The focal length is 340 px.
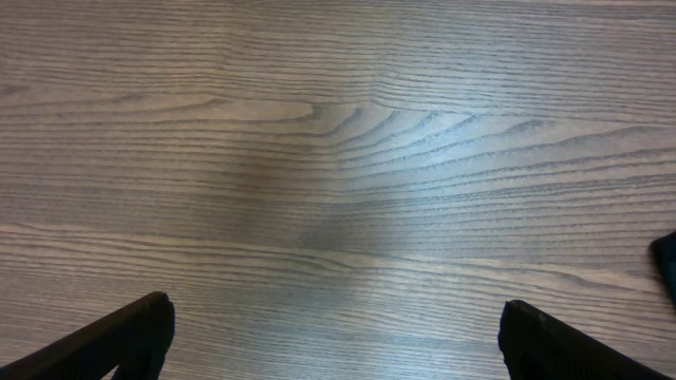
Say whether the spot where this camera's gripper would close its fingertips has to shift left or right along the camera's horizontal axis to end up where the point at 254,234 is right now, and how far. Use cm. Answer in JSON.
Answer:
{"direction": "left", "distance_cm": 7.2}

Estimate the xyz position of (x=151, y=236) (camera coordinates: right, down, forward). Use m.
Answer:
(-0.165, 0.041, 0.301)

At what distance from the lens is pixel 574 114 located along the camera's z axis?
0.273m

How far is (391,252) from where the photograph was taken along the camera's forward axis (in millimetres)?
291

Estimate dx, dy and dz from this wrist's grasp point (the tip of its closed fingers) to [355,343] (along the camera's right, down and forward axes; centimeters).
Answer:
(1.5, 10.0, 20.4)

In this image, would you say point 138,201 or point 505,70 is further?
point 138,201

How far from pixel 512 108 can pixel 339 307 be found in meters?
0.220

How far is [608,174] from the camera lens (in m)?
0.276

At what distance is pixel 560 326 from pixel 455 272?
0.737ft

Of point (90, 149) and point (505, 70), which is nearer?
point (505, 70)

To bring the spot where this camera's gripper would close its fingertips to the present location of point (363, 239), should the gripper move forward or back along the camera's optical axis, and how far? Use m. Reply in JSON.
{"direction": "forward", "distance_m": 0.196}

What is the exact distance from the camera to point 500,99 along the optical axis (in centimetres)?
27.6

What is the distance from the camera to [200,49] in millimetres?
285

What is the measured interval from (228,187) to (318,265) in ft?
0.334

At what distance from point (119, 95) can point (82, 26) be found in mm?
65

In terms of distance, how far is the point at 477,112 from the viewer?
10.92 inches

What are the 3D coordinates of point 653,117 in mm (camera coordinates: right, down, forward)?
(250, -58, 271)

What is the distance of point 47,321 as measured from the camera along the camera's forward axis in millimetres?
313

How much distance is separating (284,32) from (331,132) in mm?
90

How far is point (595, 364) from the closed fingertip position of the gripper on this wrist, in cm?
5.8

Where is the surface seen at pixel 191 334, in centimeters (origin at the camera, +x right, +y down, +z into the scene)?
(-13.2, 12.9, 30.6)

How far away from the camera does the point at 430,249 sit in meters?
0.289

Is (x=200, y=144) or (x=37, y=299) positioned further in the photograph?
(x=37, y=299)

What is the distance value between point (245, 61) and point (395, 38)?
124 millimetres

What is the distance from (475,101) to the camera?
0.908 ft
